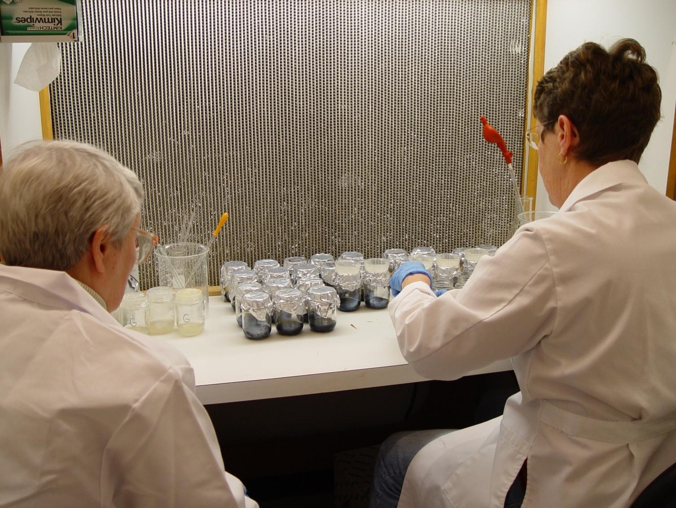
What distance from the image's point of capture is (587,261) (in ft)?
2.95

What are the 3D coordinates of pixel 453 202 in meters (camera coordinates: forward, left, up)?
(1.93, -0.41, 0.18)

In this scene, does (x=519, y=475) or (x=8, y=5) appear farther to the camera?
(x=8, y=5)

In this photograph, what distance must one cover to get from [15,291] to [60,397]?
17cm

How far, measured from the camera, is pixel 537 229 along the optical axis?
937 mm

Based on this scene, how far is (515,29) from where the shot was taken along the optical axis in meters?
1.85

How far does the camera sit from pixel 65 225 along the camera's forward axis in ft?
2.59

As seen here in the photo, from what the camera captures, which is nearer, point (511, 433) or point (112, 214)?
point (112, 214)

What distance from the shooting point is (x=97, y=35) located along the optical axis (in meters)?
1.60

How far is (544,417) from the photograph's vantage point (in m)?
1.01

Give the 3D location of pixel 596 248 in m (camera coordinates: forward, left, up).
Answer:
(0.90, -0.42, 0.01)

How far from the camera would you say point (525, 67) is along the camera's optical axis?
6.19 feet

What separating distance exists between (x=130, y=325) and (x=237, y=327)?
29cm

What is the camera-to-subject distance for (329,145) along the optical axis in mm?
1817

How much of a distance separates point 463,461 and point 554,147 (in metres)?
0.69

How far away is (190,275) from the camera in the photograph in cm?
160

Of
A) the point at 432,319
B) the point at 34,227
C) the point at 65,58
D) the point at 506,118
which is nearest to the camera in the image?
the point at 34,227

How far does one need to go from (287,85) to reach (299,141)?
18 cm

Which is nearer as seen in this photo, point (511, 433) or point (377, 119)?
point (511, 433)

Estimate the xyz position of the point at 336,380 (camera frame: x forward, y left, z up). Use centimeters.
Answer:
(128, 0, -29)

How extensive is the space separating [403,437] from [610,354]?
620mm

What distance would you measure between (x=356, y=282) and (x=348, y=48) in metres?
0.75

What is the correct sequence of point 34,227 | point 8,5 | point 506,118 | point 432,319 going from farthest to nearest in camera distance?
point 506,118 → point 8,5 → point 432,319 → point 34,227
